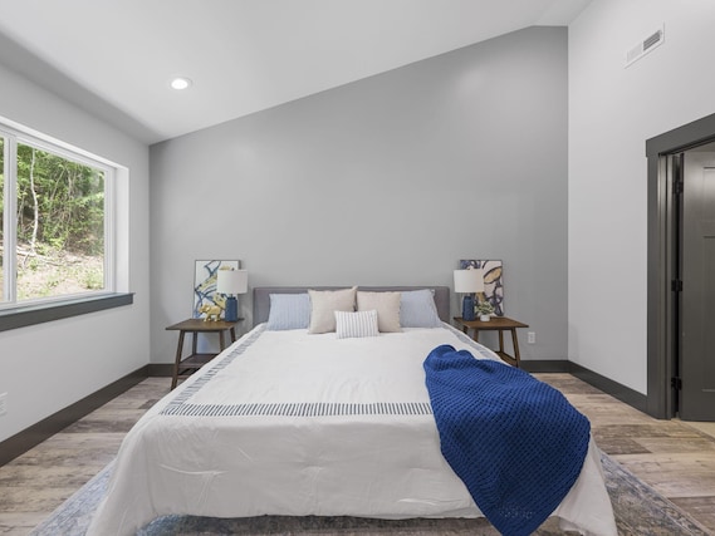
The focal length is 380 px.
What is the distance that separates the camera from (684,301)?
2745 millimetres

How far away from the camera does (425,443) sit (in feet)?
5.11

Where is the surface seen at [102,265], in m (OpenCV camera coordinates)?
(-2.39, -0.02, 3.55)

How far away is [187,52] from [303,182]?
1528 mm

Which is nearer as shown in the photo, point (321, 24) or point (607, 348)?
point (321, 24)

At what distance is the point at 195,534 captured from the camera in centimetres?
166

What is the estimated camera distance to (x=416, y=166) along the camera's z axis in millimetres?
3914

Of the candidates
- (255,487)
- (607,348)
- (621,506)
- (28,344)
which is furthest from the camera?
(607,348)

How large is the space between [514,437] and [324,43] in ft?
10.3

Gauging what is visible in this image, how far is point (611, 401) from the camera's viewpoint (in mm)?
3185

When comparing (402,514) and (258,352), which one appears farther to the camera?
(258,352)

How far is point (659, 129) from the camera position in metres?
2.77

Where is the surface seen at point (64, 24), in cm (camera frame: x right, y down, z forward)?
(-167, -139, 216)

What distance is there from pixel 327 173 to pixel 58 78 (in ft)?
7.21

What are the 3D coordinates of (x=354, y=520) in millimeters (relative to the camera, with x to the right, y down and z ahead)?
(-12, 1164, 1741)

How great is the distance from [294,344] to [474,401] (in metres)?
1.56

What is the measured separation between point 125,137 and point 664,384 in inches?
197

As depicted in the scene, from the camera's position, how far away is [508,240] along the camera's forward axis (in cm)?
393

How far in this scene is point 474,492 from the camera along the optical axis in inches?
59.3

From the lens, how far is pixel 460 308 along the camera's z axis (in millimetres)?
3946

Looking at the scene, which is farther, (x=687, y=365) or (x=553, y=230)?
(x=553, y=230)

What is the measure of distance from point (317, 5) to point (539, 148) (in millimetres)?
2591

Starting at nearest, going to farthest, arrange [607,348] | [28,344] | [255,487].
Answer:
[255,487], [28,344], [607,348]
